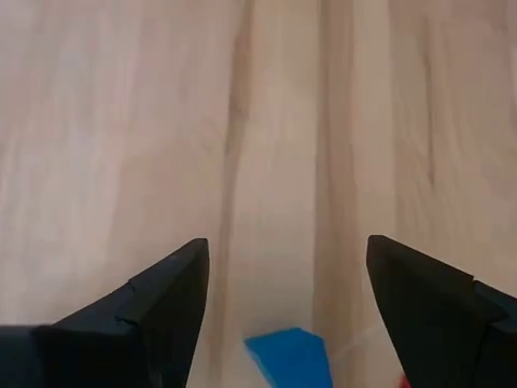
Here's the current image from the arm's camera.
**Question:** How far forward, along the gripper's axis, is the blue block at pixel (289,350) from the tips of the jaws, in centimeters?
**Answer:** 1.0

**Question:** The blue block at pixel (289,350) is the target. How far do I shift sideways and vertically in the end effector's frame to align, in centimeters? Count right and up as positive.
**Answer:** (0.4, -4.6)

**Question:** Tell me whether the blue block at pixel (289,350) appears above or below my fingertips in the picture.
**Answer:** below

